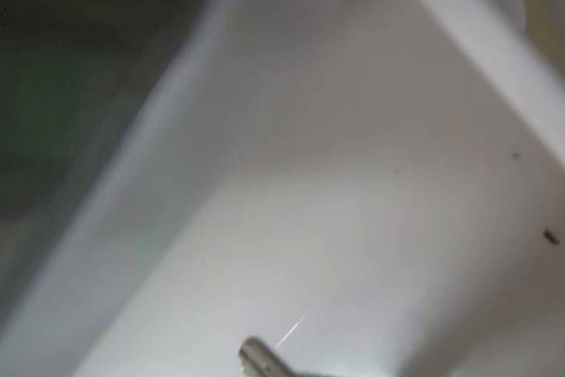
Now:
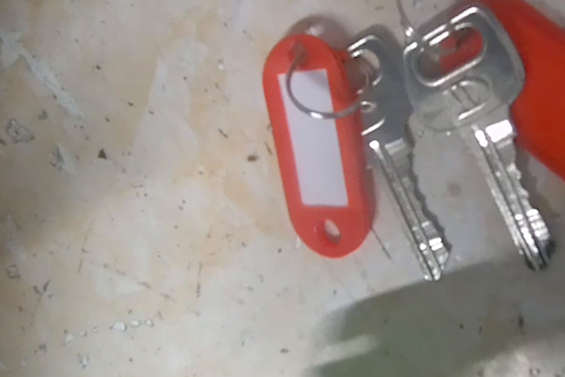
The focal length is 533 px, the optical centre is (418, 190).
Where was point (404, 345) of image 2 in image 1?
out of view
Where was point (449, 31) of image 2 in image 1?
out of view
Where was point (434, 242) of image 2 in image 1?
out of view
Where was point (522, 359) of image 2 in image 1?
out of view
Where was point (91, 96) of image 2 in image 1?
out of view
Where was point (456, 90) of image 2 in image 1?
out of view
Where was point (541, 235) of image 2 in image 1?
out of view
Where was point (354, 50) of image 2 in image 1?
out of view
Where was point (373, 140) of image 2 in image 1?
out of view
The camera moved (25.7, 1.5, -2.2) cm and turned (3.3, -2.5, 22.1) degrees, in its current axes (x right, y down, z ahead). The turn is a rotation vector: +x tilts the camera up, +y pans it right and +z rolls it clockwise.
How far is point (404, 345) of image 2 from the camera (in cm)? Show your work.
Match in image 1: out of view, so can't triangulate
Depth ≈ 12.9 cm
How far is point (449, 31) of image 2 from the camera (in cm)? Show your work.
Match in image 1: out of view, so can't triangulate
Depth ≈ 10.9 cm
